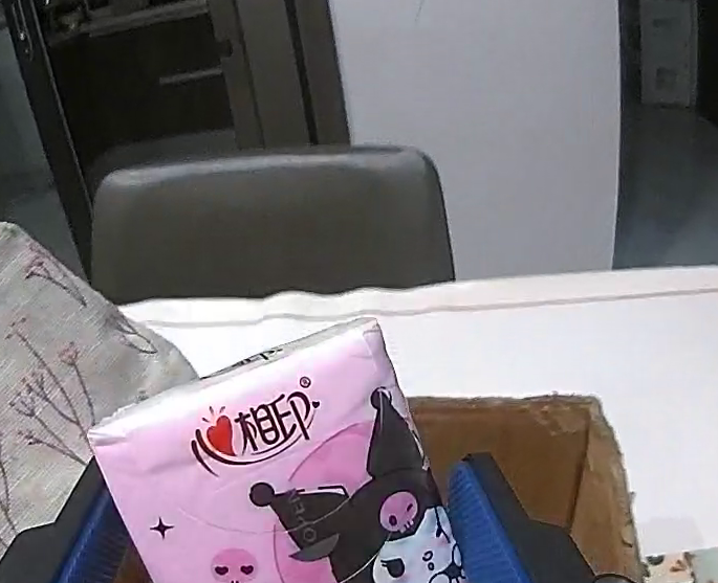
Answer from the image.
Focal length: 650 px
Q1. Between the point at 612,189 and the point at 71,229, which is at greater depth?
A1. the point at 71,229

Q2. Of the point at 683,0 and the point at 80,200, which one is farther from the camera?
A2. the point at 683,0

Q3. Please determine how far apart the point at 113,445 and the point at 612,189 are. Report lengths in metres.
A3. 1.42 meters

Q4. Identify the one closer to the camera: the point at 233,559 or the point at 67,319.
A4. the point at 233,559

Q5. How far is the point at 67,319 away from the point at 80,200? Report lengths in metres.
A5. 1.58 meters

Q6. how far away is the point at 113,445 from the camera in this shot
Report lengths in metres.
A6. 0.10 meters

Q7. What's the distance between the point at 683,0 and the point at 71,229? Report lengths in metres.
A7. 3.05 meters

